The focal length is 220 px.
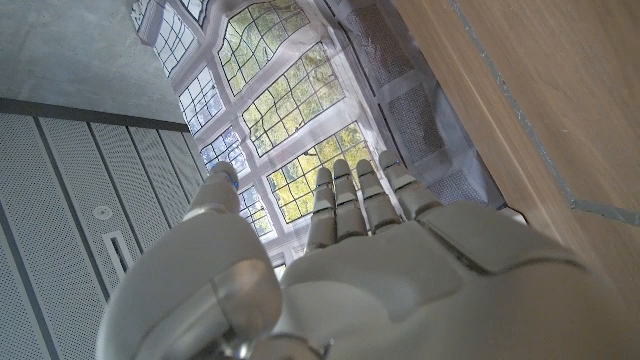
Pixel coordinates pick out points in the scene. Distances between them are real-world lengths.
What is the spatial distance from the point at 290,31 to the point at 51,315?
1.317 meters

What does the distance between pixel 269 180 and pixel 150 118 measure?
141.9 centimetres

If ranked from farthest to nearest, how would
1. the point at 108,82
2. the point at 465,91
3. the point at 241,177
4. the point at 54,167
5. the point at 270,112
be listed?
the point at 108,82
the point at 54,167
the point at 241,177
the point at 270,112
the point at 465,91

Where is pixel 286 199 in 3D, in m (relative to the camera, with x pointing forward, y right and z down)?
(0.734, -0.094, 0.041)

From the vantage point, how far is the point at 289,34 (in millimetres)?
633

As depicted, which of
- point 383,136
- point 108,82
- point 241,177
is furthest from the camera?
point 108,82

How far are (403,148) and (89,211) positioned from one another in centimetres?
146.2

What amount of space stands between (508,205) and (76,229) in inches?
65.51

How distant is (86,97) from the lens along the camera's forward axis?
4.003ft

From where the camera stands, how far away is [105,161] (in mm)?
1251

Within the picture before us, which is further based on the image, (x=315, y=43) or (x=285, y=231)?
(x=285, y=231)

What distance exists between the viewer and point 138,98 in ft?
4.623

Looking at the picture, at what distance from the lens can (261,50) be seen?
2.242ft

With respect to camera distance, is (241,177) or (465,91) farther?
(241,177)

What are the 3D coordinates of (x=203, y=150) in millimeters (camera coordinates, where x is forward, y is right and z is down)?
(885, -443, -129)

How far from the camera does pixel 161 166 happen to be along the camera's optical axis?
152.4 centimetres

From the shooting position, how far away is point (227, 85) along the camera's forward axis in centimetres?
78.2

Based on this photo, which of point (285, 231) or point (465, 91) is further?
point (285, 231)

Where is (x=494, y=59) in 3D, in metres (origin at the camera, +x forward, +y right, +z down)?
(0.312, 0.252, -0.163)

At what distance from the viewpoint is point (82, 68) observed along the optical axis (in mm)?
1080

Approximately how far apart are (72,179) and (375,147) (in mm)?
1453

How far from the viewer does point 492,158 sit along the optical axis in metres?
0.497

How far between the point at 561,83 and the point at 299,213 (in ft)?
1.983
